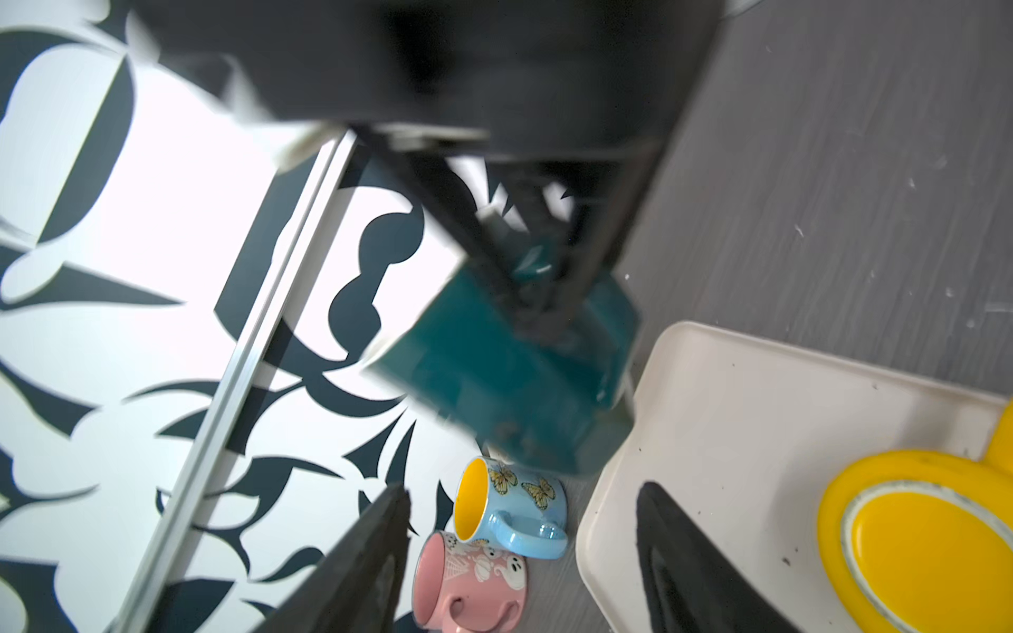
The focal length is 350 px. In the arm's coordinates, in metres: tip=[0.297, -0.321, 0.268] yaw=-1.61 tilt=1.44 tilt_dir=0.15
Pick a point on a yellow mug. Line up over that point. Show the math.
Yellow mug: pixel (916, 510)
Where the gripper would land: (909, 628)
Error right in the image ≈ 0.050 m
Error up in the image ≈ 0.017 m
Image right, in the arm's axes = (cos(yaw), sin(yaw)) = (cos(-1.61), sin(-1.61)) = (-0.039, -0.999)
Image up, in the arm's axes = (-sin(yaw), cos(yaw)) = (0.999, -0.039)
Move = error right · image right + error up · image up = 0.050 · (-0.039, -0.999) + 0.017 · (0.999, -0.039) = (0.015, -0.051) m
Goal = tip + move = (0.297, -0.321) + (0.015, -0.051) = (0.312, -0.372) m
Length of the move = √(0.015² + (-0.051)²) = 0.053 m
Lined up to begin with (within 0.02 m)? 0.053 ≥ 0.02, so no
